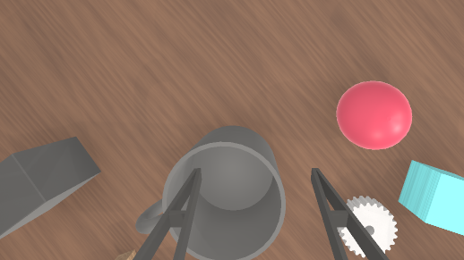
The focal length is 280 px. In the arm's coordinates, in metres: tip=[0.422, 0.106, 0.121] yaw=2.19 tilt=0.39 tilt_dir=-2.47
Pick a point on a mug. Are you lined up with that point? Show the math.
Mug: pixel (227, 197)
Going straight down, the gripper lands at: (255, 156)
Offset right in the image ≈ -0.027 m
Offset up in the image ≈ -0.057 m
Image right, in the arm's axes = (cos(yaw), sin(yaw)) = (cos(2.19), sin(2.19)) = (-0.580, 0.814)
Image up, in the arm's axes = (-sin(yaw), cos(yaw)) = (-0.814, -0.580)
Move = offset right × image right + offset up × image up = -0.027 × (-0.580, 0.814) + (-0.057) × (-0.814, -0.580) = (0.062, 0.011) m
New position = tip + move = (0.422, 0.106) + (0.062, 0.011) = (0.484, 0.117) m
Length of the move = √(0.062² + 0.011²) = 0.063 m
Lined up (within 0.02 m)? 0.063 ≥ 0.02, so no
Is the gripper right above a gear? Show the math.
Gear: pixel (374, 221)
Going straight down, the gripper lands at: (255, 156)
Offset right in the image ≈ 0.103 m
Offset up in the image ≈ -0.072 m
Image right, in the arm's axes = (cos(yaw), sin(yaw)) = (cos(2.19), sin(2.19)) = (-0.580, 0.814)
Image up, in the arm's axes = (-sin(yaw), cos(yaw)) = (-0.814, -0.580)
Move = offset right × image right + offset up × image up = 0.103 × (-0.580, 0.814) + (-0.072) × (-0.814, -0.580) = (-0.001, 0.126) m
New position = tip + move = (0.422, 0.106) + (-0.001, 0.126) = (0.421, 0.232) m
Length of the move = √((-0.001)² + 0.126²) = 0.126 m
Lined up (within 0.02 m)? 0.126 ≥ 0.02, so no
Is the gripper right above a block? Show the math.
Block: pixel (444, 199)
Going straight down, the gripper lands at: (255, 156)
Offset right in the image ≈ 0.147 m
Offset up in the image ≈ -0.043 m
Image right, in the arm's axes = (cos(yaw), sin(yaw)) = (cos(2.19), sin(2.19)) = (-0.580, 0.814)
Image up, in the arm's axes = (-sin(yaw), cos(yaw)) = (-0.814, -0.580)
Move = offset right × image right + offset up × image up = 0.147 × (-0.580, 0.814) + (-0.043) × (-0.814, -0.580) = (-0.050, 0.145) m
New position = tip + move = (0.422, 0.106) + (-0.050, 0.145) = (0.372, 0.251) m
Length of the move = √((-0.050)² + 0.145²) = 0.153 m
Lined up (within 0.02 m)? 0.153 ≥ 0.02, so no
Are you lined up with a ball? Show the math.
Ball: pixel (373, 115)
Going straight down, the gripper lands at: (255, 156)
Offset right in the image ≈ 0.087 m
Offset up in the image ≈ 0.024 m
Image right, in the arm's axes = (cos(yaw), sin(yaw)) = (cos(2.19), sin(2.19)) = (-0.580, 0.814)
Image up, in the arm's axes = (-sin(yaw), cos(yaw)) = (-0.814, -0.580)
Move = offset right × image right + offset up × image up = 0.087 × (-0.580, 0.814) + 0.024 × (-0.814, -0.580) = (-0.070, 0.057) m
New position = tip + move = (0.422, 0.106) + (-0.070, 0.057) = (0.352, 0.163) m
Length of the move = √((-0.070)² + 0.057²) = 0.090 m
Lined up (within 0.02 m)? 0.090 ≥ 0.02, so no
